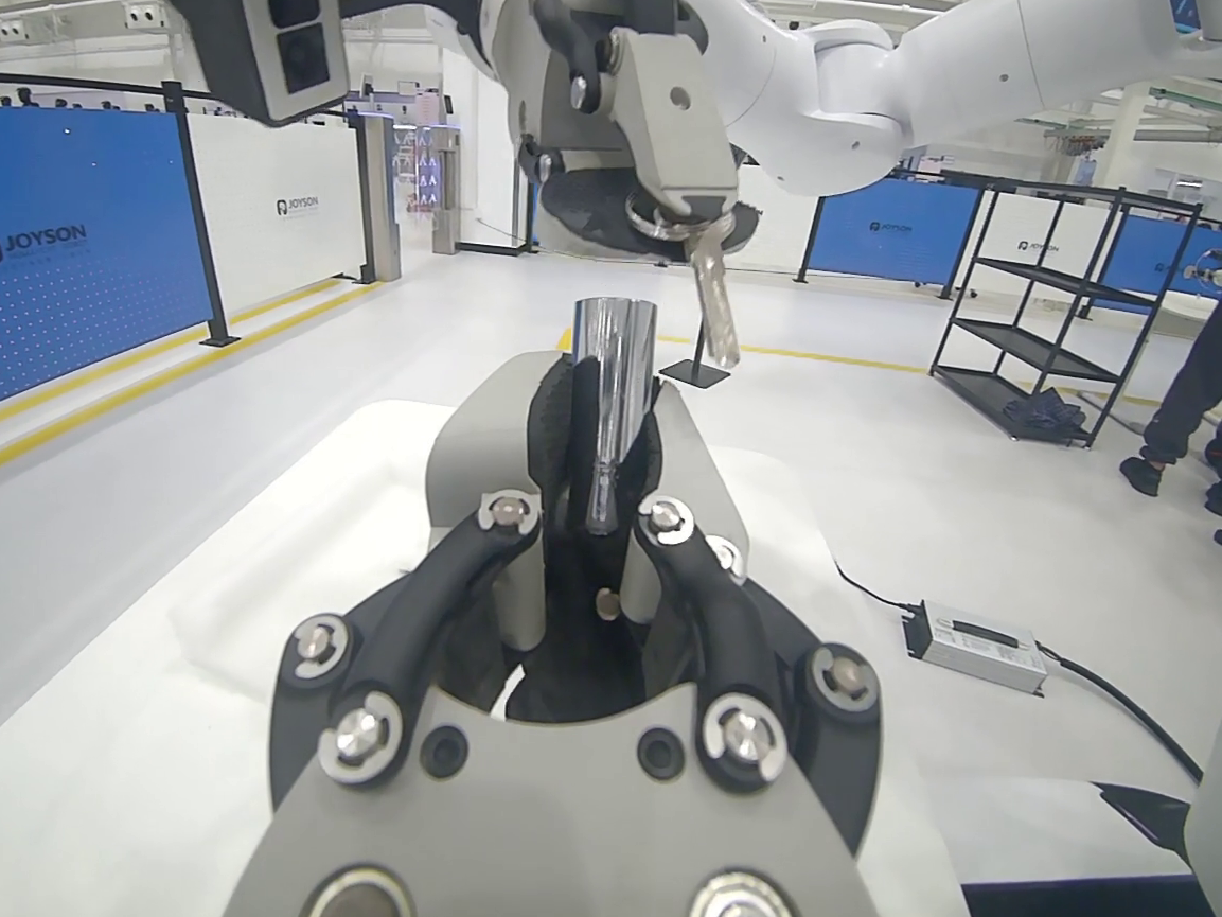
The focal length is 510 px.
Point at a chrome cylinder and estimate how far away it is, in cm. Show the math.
Position in the image: (614, 330)
Opposite edges: (603, 535), (616, 298)
Apparent size = sqrt((616 - 603)^2 + (535 - 298)^2) = 237 px
Actual size ≈ 4.9 cm
Depth = focal length * actual size / apparent size = 510 * 4.9 / 237 = 10.5 cm
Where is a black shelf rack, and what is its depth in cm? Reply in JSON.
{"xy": [986, 388], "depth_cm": 260.2}
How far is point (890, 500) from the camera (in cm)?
173.0
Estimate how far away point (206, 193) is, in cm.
237.1
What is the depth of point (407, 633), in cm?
6.7
